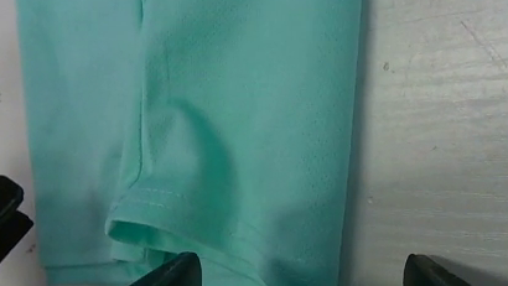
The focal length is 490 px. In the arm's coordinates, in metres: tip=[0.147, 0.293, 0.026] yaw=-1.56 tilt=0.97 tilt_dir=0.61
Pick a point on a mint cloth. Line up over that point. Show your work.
Mint cloth: at (188, 29)
Where the gripper would land: (326, 249)
Gap right in the image ~ -0.070 m
Gap up in the image ~ 0.081 m
Image right, in the arm's axes = (cos(yaw), sin(yaw)) = (cos(-1.56), sin(-1.56)) = (0.011, -1.000)
Image up, in the arm's axes = (-sin(yaw), cos(yaw)) = (1.000, 0.011)
Move = gap right * image right + gap up * image up = -0.070 * (0.011, -1.000) + 0.081 * (1.000, 0.011) = (0.080, 0.071) m
Target = tip + move = (0.147, 0.293) + (0.080, 0.071) = (0.227, 0.364) m
Length of the move = sqrt(0.080**2 + 0.071**2) = 0.107 m
Lined up to begin with (within 0.02 m)? 0.107 >= 0.02, so no
